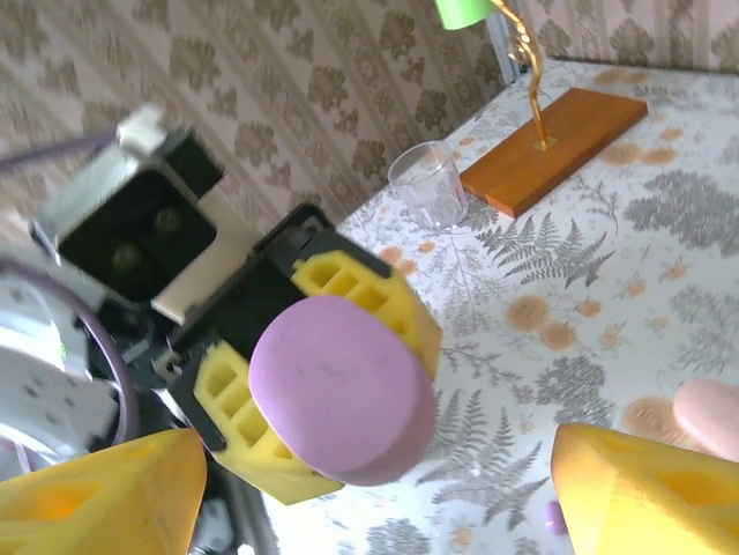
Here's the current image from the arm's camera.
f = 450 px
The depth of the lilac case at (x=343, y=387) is 11.5 centimetres.
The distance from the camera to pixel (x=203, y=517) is 45.5 centimetres.
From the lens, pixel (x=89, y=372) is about 28.3 centimetres away.
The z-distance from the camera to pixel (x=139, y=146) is 14.7 centimetres.
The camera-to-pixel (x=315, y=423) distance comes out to 11.3 centimetres.
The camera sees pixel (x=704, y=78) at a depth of 54.1 centimetres.
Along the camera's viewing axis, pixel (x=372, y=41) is 69.6 centimetres out.
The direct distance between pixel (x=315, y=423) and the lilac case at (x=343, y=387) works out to 1.1 centimetres.
